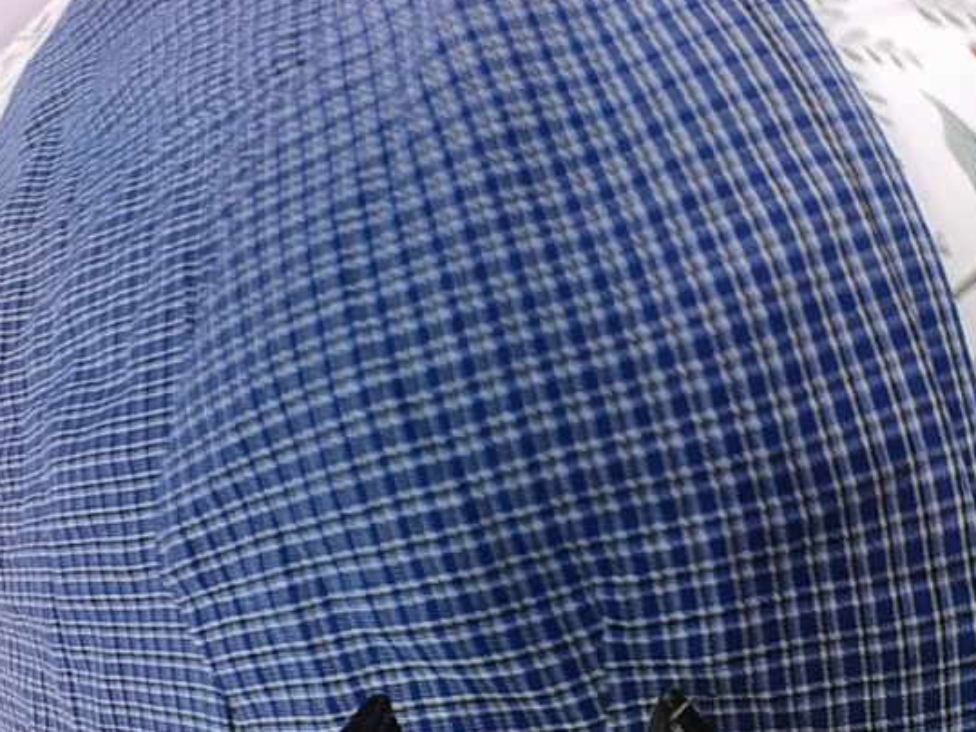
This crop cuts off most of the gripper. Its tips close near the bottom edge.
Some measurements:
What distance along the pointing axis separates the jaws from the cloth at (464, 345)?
Approx. 5 centimeters.

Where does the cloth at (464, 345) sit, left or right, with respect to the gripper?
The answer is left.

